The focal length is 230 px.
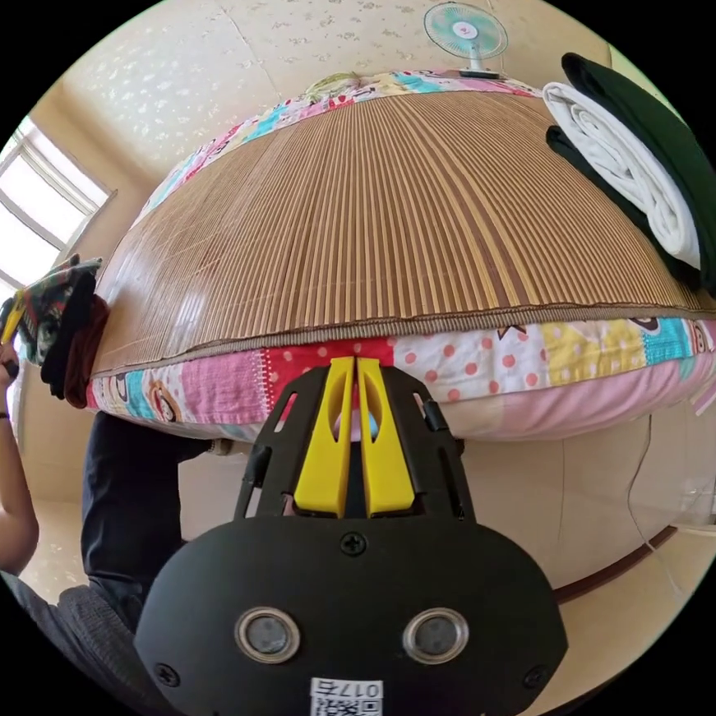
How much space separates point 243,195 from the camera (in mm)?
351

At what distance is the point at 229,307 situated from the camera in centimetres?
22.8

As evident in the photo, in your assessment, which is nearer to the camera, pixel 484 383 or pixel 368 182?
pixel 484 383

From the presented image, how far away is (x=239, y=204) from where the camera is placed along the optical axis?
337 millimetres

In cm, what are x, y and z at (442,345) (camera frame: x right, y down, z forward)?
(6.2, -0.9, 16.4)

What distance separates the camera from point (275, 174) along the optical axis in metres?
0.34

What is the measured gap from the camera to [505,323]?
0.508 ft

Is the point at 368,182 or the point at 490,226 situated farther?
the point at 368,182

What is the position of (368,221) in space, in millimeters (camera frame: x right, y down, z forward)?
(12, -145, 222)

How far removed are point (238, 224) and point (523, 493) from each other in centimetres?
101.2

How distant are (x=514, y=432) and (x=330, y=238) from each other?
0.835 ft

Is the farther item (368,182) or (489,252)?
(368,182)

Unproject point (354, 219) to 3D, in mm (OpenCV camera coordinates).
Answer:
(-3, -152, 229)

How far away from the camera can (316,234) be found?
0.776 feet

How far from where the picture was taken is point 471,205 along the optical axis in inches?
7.88

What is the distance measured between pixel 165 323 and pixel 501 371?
0.41 metres

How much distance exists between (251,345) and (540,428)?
26.5 cm

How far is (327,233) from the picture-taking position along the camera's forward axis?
0.757 feet

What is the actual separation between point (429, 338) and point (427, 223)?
12.7 cm

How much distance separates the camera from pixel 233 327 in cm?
21.6

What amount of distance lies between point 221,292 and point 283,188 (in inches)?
8.28
